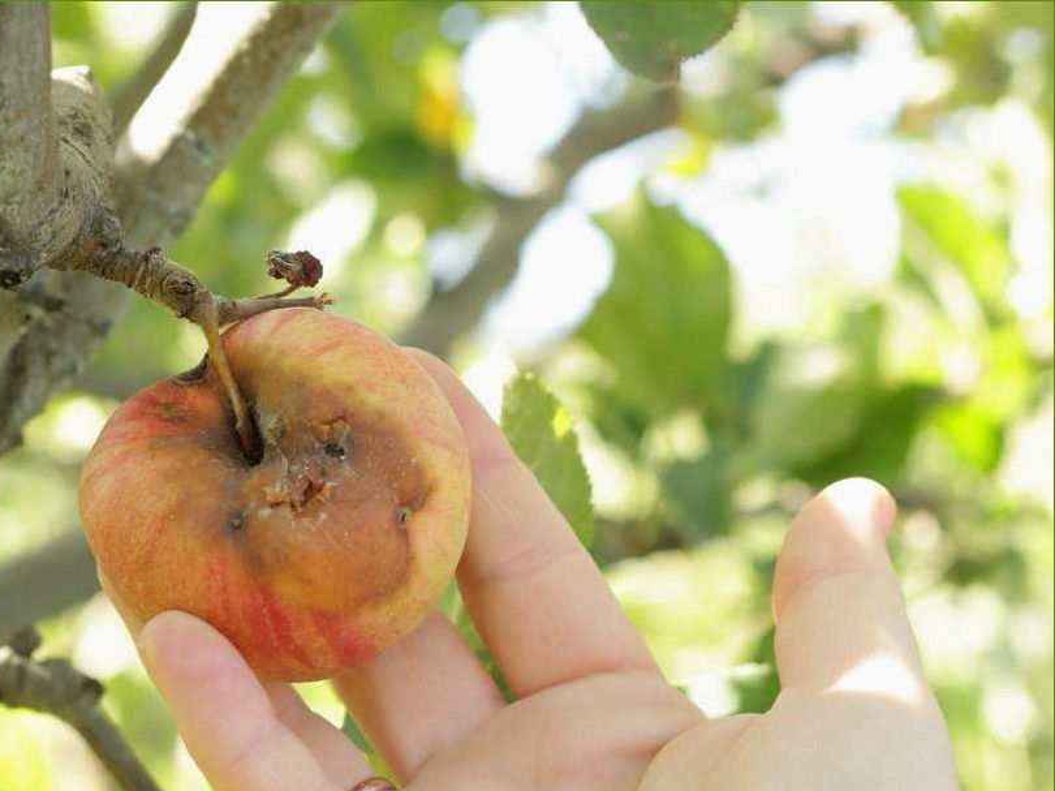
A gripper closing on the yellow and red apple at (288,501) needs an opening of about 0.06 m.
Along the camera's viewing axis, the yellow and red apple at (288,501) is 0.36 m out.
